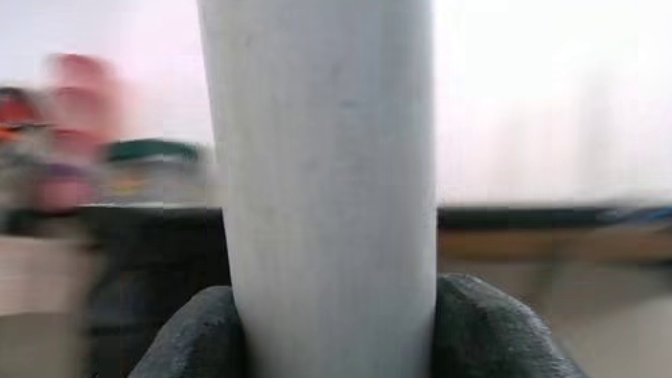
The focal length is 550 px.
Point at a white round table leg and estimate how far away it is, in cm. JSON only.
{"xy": [327, 196], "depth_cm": 7.5}
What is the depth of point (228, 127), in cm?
8.0
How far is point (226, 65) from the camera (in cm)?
7.7
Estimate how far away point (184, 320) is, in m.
0.087
